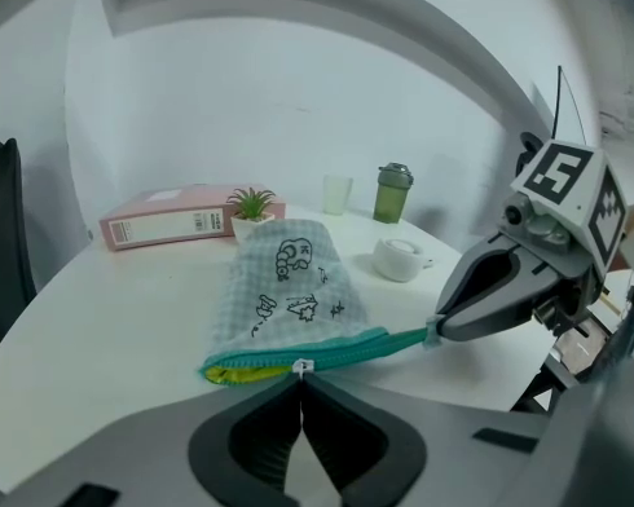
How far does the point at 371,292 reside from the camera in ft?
0.76

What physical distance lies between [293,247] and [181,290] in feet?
0.44

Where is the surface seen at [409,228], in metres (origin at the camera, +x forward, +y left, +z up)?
(0.521, -0.255, 0.073)

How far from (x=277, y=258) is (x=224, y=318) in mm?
73

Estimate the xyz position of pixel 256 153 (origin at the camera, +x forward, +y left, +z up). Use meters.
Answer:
(0.540, 0.173, 0.301)

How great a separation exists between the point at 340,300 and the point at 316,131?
0.58 metres

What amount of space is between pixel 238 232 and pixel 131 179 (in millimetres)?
497

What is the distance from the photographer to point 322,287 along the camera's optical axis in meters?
0.18

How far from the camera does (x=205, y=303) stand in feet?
0.57

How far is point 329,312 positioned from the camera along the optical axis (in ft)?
0.49

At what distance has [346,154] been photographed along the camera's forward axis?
2.061 feet

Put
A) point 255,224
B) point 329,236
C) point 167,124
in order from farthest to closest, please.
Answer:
point 167,124
point 255,224
point 329,236

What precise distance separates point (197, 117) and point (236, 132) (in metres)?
0.12

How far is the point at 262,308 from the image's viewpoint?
0.526 feet

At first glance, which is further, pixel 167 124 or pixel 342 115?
pixel 342 115

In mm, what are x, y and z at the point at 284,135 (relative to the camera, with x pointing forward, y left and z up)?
(541, 92, 356)

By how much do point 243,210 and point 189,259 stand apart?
10.7 centimetres

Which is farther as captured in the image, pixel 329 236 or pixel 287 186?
pixel 287 186

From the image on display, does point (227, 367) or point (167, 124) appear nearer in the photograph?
point (227, 367)

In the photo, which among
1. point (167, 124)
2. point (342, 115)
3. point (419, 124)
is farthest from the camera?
point (419, 124)

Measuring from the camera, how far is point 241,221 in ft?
0.90

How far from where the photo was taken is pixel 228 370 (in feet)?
0.35

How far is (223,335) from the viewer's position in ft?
0.41
